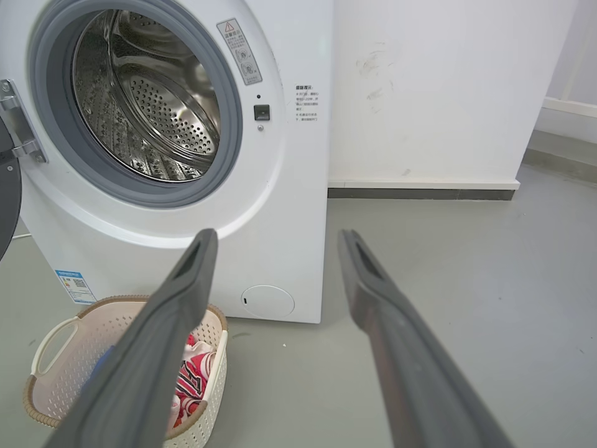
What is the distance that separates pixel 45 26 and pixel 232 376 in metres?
0.671

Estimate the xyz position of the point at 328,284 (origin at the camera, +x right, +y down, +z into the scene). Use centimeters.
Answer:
(7.4, 15.8, 82.1)

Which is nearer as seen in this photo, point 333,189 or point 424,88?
point 424,88

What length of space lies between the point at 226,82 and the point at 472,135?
900 millimetres

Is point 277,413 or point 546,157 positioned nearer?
point 277,413

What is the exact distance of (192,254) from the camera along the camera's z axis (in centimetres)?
9.5

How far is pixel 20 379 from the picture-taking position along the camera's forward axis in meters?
0.582

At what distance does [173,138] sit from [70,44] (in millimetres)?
402

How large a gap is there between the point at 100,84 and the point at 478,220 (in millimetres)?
1179

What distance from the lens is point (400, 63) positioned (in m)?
0.915

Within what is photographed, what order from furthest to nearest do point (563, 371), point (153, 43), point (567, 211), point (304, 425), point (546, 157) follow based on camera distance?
point (546, 157)
point (567, 211)
point (153, 43)
point (563, 371)
point (304, 425)

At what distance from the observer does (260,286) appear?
625 millimetres

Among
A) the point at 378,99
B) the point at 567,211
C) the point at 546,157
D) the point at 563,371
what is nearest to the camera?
the point at 563,371

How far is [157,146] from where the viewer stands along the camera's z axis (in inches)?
31.63

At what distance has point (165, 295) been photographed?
8.0 centimetres

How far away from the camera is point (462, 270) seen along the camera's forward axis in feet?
2.839

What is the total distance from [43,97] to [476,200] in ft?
4.158

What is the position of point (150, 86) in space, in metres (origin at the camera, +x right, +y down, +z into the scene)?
(-0.396, -0.368, 0.781)

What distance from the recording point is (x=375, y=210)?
111.3 centimetres

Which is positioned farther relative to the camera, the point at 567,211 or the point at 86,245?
the point at 567,211

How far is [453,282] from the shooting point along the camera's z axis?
0.831 m

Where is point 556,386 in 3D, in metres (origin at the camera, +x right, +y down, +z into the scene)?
(0.489, 0.308, 0.605)

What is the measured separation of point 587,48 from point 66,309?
2.083 meters
